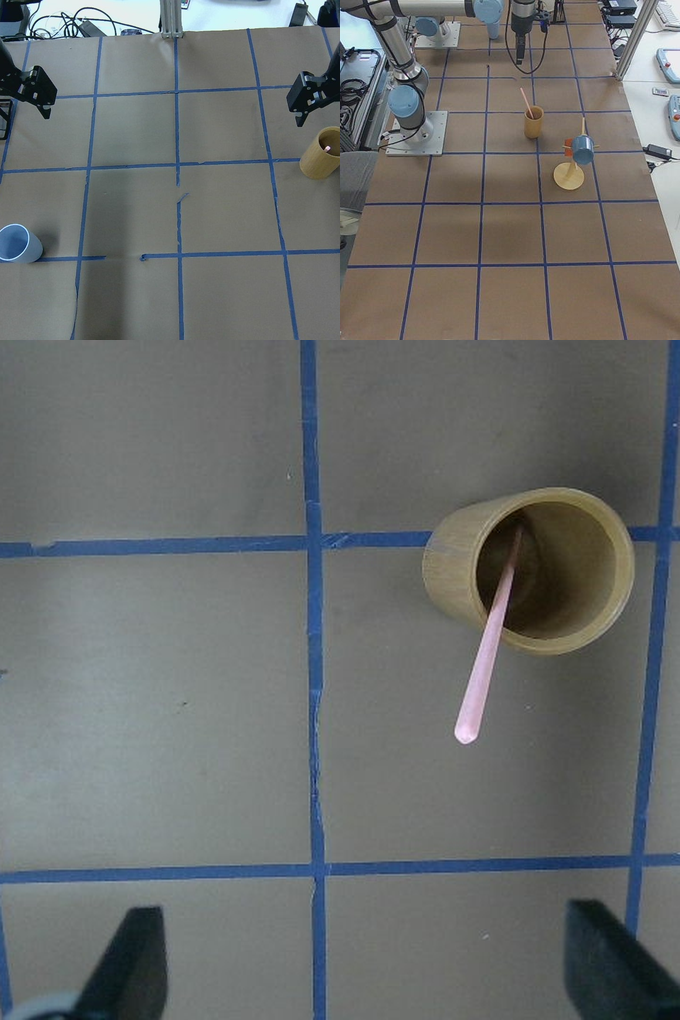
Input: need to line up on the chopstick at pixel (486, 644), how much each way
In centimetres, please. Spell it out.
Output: Right seven centimetres / up six centimetres
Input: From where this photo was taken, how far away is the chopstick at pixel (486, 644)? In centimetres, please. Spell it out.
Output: Thirty-one centimetres
